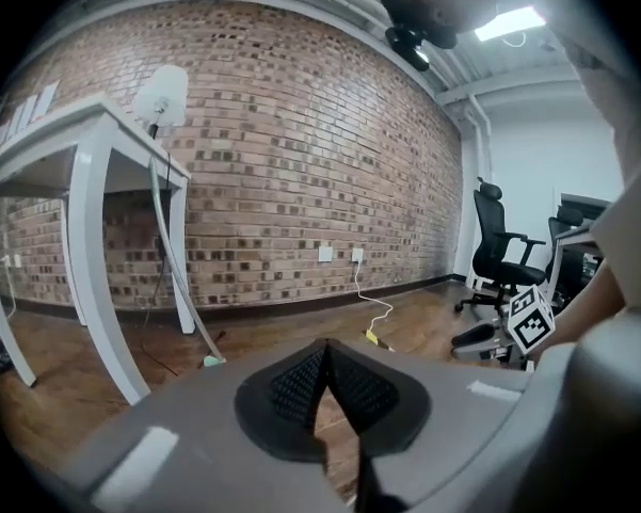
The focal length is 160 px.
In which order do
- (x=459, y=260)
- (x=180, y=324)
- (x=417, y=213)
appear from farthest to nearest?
(x=459, y=260)
(x=417, y=213)
(x=180, y=324)

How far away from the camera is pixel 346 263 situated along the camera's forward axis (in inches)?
42.06

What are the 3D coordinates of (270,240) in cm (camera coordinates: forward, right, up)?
(82.4, -26.4, 8.5)

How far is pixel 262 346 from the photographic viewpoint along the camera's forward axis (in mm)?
650

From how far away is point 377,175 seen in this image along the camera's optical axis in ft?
3.455

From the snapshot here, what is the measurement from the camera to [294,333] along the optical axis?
77.6cm

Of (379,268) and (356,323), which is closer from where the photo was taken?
(356,323)

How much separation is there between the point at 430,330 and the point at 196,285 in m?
1.330

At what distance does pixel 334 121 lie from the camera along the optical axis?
835 millimetres

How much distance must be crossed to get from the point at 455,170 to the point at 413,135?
1.110 meters

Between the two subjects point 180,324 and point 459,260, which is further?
point 459,260

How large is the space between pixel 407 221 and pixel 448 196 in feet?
3.202

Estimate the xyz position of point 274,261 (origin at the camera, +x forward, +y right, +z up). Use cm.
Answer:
(85.5, -24.9, -2.9)

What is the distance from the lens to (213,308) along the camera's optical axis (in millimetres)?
741

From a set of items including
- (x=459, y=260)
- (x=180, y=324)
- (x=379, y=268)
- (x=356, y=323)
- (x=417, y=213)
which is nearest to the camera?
(x=180, y=324)

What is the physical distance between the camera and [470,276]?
160.7cm

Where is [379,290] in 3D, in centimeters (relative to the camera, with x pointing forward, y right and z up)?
(125.7, 48.2, -28.2)

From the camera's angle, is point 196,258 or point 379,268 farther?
point 379,268

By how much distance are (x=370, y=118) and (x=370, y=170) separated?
0.418 meters

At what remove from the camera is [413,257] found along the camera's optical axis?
1424mm

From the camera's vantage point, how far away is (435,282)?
5.736 feet

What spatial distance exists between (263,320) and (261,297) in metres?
0.139

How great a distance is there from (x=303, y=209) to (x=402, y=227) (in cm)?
89.3
